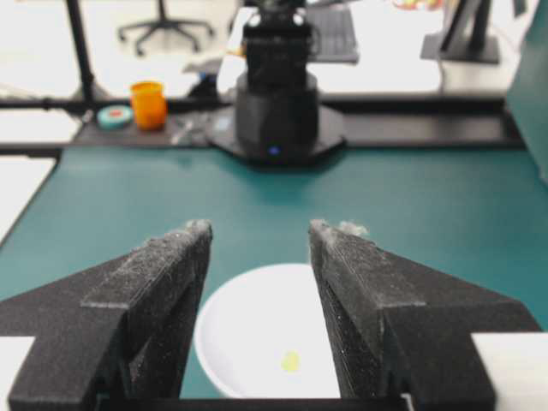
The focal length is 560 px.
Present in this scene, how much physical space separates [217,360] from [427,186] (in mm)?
425

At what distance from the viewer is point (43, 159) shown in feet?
2.667

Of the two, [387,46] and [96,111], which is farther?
[387,46]

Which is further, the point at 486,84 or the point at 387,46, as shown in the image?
the point at 387,46

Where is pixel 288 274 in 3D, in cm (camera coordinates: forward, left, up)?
(48.4, -1.5, -5.3)

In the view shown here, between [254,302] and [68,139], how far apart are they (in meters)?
0.530

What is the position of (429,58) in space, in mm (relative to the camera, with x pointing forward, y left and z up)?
(1137, -325, 317)

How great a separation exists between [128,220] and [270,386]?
312mm

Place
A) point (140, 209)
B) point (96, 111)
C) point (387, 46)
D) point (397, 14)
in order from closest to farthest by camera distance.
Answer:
point (140, 209) < point (96, 111) < point (387, 46) < point (397, 14)

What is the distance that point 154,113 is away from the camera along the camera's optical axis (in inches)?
34.42

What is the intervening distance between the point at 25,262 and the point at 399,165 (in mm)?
497

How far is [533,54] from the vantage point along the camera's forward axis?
2.547ft

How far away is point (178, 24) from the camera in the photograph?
9.414 feet

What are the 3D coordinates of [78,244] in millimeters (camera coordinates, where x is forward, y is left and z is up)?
(628, 217, -35)

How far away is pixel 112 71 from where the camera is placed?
3.882ft

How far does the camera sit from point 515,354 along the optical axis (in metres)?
0.080

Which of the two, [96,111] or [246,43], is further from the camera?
[96,111]

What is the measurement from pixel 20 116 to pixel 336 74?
1.884ft

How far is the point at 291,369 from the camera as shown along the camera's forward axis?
17.82 inches

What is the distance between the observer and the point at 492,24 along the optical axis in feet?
4.196

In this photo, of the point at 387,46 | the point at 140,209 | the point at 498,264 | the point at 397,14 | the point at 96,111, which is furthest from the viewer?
the point at 397,14

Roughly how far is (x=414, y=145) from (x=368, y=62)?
35.7 centimetres

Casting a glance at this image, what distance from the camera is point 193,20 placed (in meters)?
2.867
